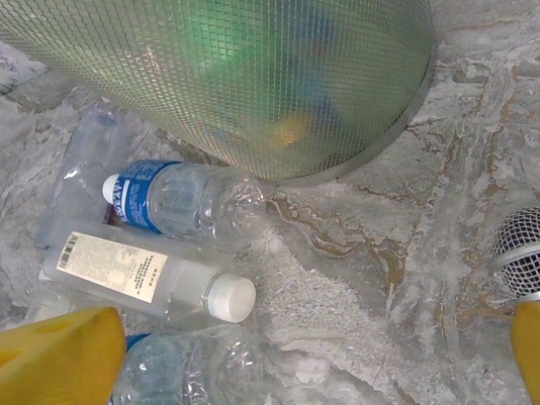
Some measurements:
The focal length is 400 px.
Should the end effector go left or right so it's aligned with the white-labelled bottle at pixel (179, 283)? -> left
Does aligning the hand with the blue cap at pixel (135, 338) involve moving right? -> no
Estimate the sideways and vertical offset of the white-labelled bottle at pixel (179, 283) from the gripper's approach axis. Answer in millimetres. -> left: 91 mm, down: 107 mm
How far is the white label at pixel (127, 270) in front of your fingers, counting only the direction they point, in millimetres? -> 160 mm
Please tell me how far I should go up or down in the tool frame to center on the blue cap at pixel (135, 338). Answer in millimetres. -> down: 145 mm
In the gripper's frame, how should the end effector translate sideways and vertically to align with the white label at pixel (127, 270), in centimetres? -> left: 13.6 cm, down: 11.2 cm
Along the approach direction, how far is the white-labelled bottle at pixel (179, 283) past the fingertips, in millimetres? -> 139 mm
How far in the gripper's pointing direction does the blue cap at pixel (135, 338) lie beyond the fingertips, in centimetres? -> 12.7 cm
